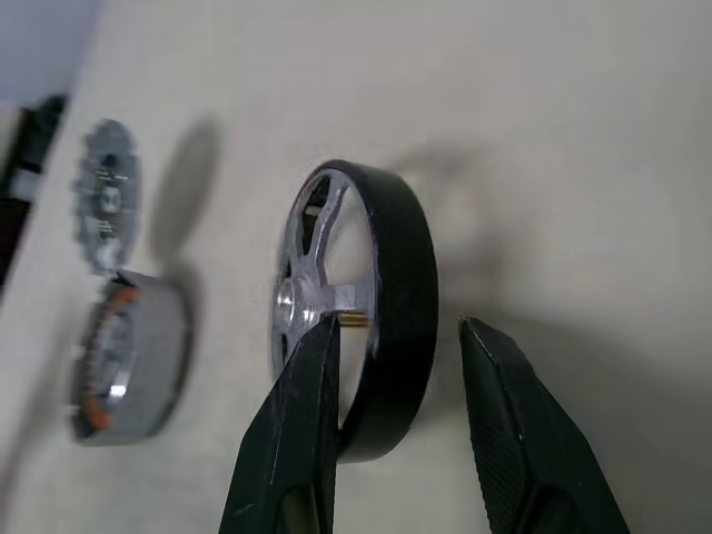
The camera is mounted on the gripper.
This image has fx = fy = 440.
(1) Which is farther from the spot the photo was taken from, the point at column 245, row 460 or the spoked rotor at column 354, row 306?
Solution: the spoked rotor at column 354, row 306
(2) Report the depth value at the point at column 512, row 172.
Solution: ~0.113 meters
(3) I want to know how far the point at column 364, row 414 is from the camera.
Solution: ~0.085 meters
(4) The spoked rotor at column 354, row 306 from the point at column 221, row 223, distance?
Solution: ~0.134 meters
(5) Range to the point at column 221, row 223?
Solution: ~0.221 meters
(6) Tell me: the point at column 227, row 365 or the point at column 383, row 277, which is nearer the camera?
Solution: the point at column 383, row 277
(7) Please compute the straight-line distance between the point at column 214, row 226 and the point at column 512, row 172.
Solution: ~0.159 meters
